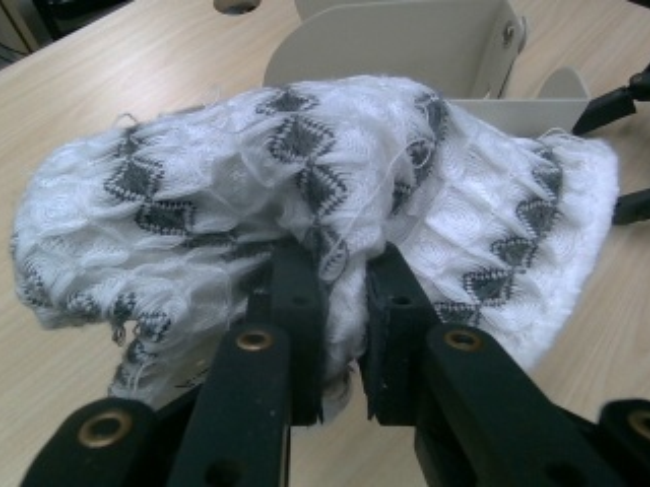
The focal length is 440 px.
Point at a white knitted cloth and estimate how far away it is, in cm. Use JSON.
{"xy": [315, 193], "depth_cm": 8.5}
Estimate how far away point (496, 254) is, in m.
0.099
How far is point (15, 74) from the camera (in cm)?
40.8
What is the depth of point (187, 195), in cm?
9.0
